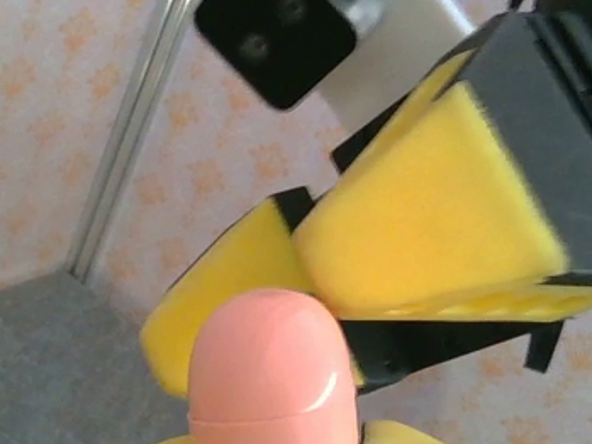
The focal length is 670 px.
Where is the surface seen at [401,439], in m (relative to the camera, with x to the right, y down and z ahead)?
(0.013, 0.027, 0.083)

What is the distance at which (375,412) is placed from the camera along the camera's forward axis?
0.840m

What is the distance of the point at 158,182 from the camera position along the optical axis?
914mm

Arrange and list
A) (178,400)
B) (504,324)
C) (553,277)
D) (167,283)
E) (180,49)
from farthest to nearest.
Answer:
(167,283)
(180,49)
(178,400)
(504,324)
(553,277)

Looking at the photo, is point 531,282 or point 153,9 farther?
point 153,9

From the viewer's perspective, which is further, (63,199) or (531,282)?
(63,199)

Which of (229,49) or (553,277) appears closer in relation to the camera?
(553,277)

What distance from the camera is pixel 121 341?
2.823 ft

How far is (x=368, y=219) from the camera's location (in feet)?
0.339

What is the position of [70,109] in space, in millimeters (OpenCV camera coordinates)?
(-275, -137, 801)

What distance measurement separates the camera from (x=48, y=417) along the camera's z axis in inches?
27.28

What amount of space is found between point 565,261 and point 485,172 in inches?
0.70

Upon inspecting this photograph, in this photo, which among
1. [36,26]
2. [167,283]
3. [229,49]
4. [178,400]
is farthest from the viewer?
[167,283]

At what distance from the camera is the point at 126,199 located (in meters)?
0.941

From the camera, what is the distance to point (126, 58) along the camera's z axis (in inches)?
33.06

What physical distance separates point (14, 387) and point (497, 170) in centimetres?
71.7

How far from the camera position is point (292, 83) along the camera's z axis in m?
0.194

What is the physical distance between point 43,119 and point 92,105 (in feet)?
0.262

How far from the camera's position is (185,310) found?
0.153 metres

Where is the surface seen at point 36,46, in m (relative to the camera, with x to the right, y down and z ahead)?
(-0.278, -0.188, 0.702)

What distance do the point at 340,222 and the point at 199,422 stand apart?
0.039 metres
